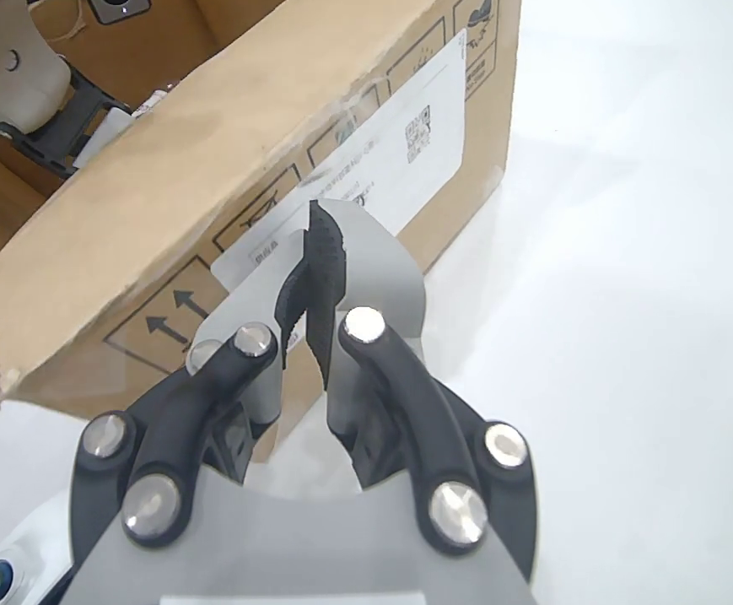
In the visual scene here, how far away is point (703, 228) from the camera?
237mm

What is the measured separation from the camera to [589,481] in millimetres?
204

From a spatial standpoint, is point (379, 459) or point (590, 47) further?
point (590, 47)

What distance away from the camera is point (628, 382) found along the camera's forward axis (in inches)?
8.52

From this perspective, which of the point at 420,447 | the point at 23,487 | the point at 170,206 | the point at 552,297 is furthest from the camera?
the point at 23,487

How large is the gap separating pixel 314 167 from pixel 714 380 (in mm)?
215

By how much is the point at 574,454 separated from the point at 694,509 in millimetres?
50

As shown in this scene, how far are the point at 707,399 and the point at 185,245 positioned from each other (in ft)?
0.786

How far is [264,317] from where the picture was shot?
0.307 ft

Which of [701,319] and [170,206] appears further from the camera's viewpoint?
[701,319]

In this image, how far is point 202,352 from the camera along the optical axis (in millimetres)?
83

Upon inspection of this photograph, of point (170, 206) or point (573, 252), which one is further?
point (573, 252)

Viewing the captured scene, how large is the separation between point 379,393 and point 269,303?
3.5 centimetres

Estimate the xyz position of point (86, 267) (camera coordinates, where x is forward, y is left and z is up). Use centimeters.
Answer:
(11.0, 8.3, 0.9)

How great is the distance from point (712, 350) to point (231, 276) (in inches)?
9.12

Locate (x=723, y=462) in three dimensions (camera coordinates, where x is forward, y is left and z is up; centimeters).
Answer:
(19.6, -15.6, -7.0)

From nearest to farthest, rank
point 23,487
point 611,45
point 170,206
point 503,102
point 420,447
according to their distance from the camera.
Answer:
point 420,447
point 170,206
point 503,102
point 611,45
point 23,487

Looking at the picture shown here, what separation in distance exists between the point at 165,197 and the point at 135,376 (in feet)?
0.185

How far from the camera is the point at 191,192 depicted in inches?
4.46

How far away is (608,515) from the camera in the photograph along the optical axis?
0.198m

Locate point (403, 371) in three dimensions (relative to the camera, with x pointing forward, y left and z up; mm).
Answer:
(79, -6, -13)

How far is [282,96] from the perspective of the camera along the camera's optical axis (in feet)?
0.397

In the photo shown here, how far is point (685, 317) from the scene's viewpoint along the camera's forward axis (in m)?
0.222
